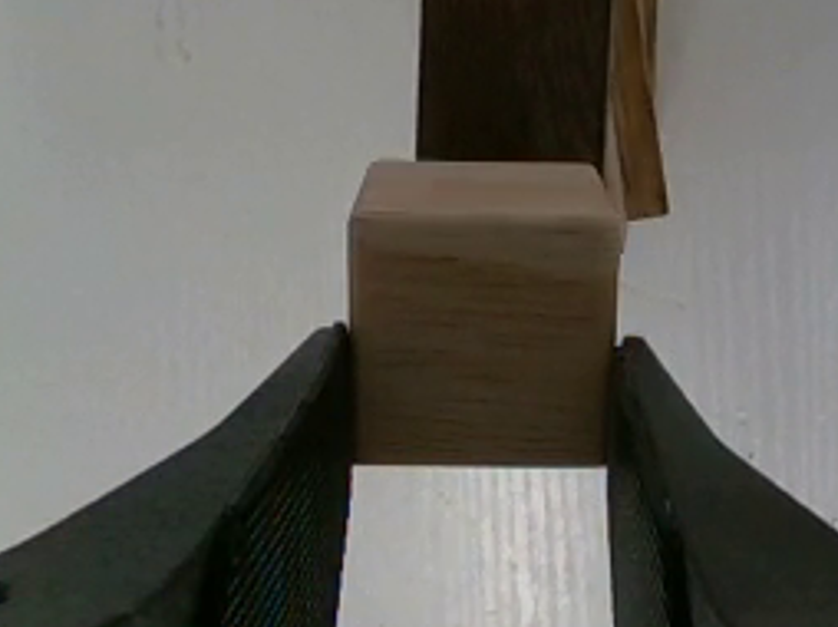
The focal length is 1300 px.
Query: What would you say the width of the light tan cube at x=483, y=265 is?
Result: Around 3.0 cm.
